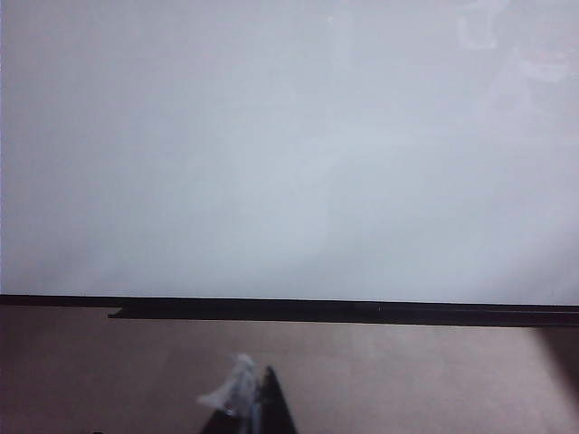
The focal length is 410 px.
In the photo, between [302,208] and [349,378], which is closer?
[302,208]

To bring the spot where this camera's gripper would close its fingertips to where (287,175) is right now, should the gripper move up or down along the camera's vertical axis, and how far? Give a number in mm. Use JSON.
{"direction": "up", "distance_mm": 85}

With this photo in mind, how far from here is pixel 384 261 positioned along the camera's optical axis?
19.65 inches

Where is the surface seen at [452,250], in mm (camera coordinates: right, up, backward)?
(184, -38, -488)

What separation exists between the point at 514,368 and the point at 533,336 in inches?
7.85

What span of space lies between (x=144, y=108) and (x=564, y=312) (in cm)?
54.9

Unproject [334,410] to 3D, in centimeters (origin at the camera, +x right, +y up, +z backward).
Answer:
(11.0, -57.1, -122.5)

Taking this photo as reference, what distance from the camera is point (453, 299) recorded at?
515 millimetres

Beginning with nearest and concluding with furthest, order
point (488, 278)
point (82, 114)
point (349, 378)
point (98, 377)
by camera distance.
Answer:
point (82, 114)
point (488, 278)
point (98, 377)
point (349, 378)

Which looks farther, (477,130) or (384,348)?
(384,348)

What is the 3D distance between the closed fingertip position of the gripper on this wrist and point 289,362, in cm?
138.8

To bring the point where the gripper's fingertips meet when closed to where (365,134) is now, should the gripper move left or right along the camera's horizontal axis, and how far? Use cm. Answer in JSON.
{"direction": "right", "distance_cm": 8.2}

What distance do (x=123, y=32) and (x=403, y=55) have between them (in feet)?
0.906

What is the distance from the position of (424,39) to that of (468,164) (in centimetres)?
13.8

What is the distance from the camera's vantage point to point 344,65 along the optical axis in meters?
0.409

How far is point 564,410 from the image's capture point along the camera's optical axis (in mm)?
1187

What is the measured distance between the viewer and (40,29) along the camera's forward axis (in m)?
0.409

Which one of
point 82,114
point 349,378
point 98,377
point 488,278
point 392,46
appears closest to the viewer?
point 392,46

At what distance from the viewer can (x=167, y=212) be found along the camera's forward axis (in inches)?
19.20

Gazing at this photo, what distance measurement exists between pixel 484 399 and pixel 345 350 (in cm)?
45.1

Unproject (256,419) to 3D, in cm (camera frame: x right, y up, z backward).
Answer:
(-0.9, -4.5, -9.2)

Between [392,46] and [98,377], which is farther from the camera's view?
[98,377]

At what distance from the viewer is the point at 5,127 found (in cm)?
45.4

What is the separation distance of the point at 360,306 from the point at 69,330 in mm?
867

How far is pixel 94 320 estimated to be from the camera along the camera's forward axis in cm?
108.3

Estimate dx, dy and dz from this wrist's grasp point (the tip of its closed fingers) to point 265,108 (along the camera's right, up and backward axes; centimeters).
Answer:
(-2.4, 15.3, -33.6)

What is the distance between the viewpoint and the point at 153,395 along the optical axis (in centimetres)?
85.7
